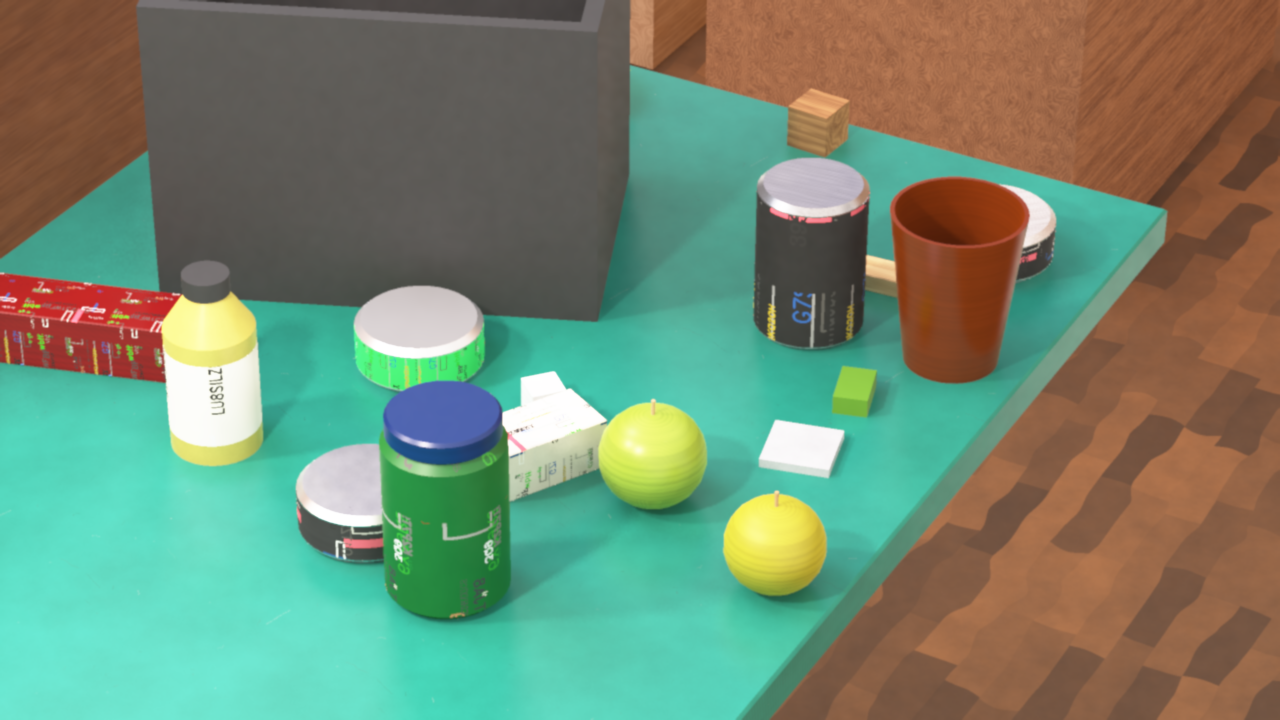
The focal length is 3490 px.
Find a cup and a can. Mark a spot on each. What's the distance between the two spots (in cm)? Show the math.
Cup: at (955, 273), depth: about 223.1 cm
Can: at (810, 253), depth: about 227.7 cm
Difference in the image plane: about 9.2 cm
Depth difference = 227.7 - 223.1 = 4.6 cm
Straight-line distance = sqrt(difference in the image plane^2 + depth difference^2) = sqrt(9.2^2 + 4.6^2) = 10.3 cm
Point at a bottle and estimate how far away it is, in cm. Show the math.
Pixel: (212, 370)
Edge pixels: (203, 261), (219, 465)
Size in pixels = sqrt((219 - 203)^2 + (465 - 261)^2) = 205 px
Real size: about 13.3 cm
Distance from the camera = focal length * real size / size in pixels = 3490 * 13.3 / 205 = 226.4 cm
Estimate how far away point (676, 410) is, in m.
2.158
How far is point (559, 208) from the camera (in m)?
2.305
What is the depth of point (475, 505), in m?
2.029
